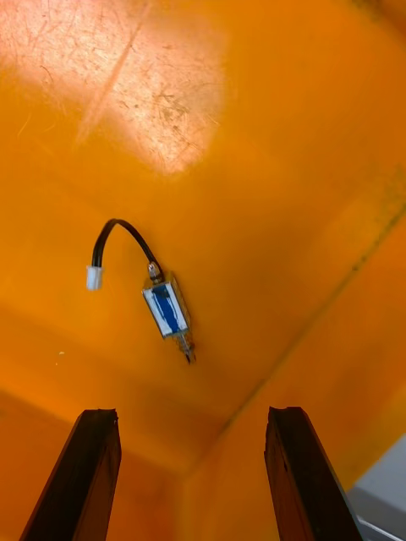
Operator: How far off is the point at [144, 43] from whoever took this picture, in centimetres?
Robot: 14.5cm or so.
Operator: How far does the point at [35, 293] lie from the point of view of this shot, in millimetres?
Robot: Maybe 179mm.
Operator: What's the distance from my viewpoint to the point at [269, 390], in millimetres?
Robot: Its depth is about 189mm.
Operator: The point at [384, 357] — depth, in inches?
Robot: The camera is 5.3in from the point at [384, 357].
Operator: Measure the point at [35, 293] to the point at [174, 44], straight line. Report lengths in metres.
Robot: About 0.141m, straight-line.
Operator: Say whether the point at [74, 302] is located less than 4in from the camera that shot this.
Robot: Nope
